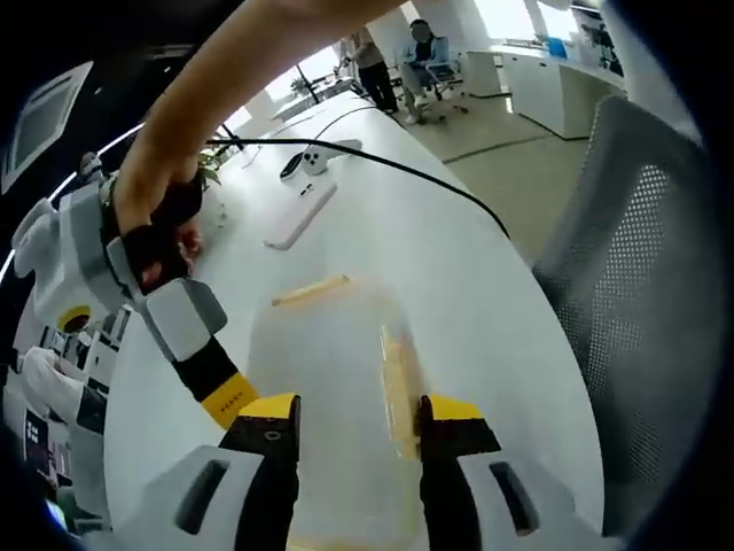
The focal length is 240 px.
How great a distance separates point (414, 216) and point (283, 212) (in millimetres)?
244

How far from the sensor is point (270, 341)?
0.861 ft

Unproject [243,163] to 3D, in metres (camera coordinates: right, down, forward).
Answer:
(-0.595, -0.603, 1.003)

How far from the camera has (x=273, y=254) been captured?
1.186 ft

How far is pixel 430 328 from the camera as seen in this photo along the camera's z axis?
7.83 inches

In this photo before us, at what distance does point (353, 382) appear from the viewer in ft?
0.650

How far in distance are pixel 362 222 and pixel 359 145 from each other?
25.3cm

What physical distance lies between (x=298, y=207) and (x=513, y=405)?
1.327 ft

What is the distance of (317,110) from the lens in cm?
107.9

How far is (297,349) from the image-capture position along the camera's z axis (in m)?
0.241

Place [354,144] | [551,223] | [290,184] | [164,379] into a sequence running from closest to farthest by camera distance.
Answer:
[164,379] → [354,144] → [290,184] → [551,223]

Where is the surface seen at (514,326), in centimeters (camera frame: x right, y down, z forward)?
(12.4, 3.5, 16.8)

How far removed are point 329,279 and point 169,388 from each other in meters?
0.362

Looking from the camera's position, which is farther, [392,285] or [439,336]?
[392,285]

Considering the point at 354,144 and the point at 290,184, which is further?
the point at 290,184

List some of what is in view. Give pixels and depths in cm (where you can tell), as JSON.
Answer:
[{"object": "white table", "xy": [459, 264], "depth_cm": 22.3}, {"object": "yellow latch", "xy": [398, 379], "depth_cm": 18.4}, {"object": "clear container", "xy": [334, 389]}]

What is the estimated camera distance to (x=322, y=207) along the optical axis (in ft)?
1.250

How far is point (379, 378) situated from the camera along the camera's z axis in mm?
192
